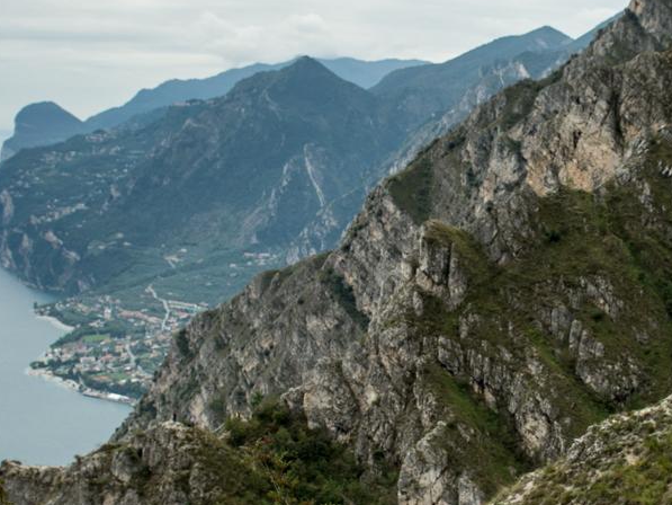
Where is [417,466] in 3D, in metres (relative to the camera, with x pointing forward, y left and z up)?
(44.54, -4.54, -11.73)

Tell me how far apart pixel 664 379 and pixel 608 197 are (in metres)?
17.3

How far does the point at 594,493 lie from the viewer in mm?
20773

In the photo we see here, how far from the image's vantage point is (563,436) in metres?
45.5

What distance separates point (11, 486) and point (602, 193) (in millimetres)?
45862

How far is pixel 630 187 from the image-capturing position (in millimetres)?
62608

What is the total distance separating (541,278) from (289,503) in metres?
46.9

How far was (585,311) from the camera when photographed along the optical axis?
177 ft

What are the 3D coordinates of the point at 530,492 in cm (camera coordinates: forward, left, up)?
(2309, -564, -690)

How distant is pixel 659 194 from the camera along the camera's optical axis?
6160 cm

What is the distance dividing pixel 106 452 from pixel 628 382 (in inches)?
1220

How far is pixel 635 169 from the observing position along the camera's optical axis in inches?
2499

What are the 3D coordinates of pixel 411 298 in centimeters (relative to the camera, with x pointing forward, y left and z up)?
(5393, -508, -308)

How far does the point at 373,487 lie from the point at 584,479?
27.3m

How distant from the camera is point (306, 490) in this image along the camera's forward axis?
45.3 metres

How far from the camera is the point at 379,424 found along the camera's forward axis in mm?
50078

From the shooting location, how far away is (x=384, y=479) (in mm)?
47857

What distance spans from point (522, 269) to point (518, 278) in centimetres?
110
